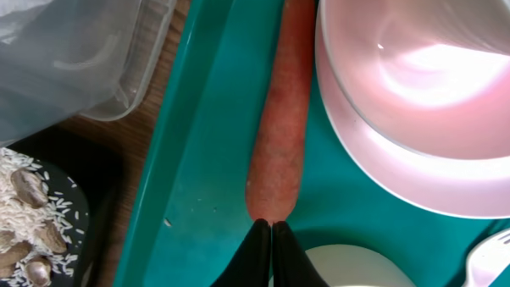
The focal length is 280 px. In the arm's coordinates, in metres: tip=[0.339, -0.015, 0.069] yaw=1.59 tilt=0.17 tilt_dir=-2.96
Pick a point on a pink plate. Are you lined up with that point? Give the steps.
Pink plate: at (424, 177)
Going straight down, the gripper lands at: (272, 176)
Offset right in the picture ≈ 0.086 m
Offset up in the picture ≈ -0.007 m
Picture right, in the arm's axes = (cos(yaw), sin(yaw)) = (cos(1.59), sin(1.59)) = (-0.019, 1.000)
Picture up, in the arm's axes = (-sin(yaw), cos(yaw)) = (-1.000, -0.019)
Move = offset right · picture right + offset up · picture up = 0.086 · (-0.019, 1.000) + (-0.007) · (-1.000, -0.019) = (0.005, 0.086) m
Goal = tip + move = (0.339, -0.015) + (0.005, 0.086) = (0.344, 0.071) m
Length of the move = √(0.005² + 0.086²) = 0.086 m
Lined up (within 0.02 m)? 0.086 ≥ 0.02, so no
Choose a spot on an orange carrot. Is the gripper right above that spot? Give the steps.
Orange carrot: at (279, 127)
Going straight down, the gripper lands at: (272, 176)
Offset right in the picture ≈ 0.003 m
Offset up in the picture ≈ 0.025 m
Picture right, in the arm's axes = (cos(yaw), sin(yaw)) = (cos(1.59), sin(1.59)) = (-0.019, 1.000)
Picture up, in the arm's axes = (-sin(yaw), cos(yaw)) = (-1.000, -0.019)
Move = offset right · picture right + offset up · picture up = 0.003 · (-0.019, 1.000) + 0.025 · (-1.000, -0.019) = (-0.025, 0.003) m
Goal = tip + move = (0.339, -0.015) + (-0.025, 0.003) = (0.314, -0.012) m
Length of the move = √((-0.025)² + 0.003²) = 0.025 m
Lined up (within 0.02 m)? 0.025 ≥ 0.02, so no
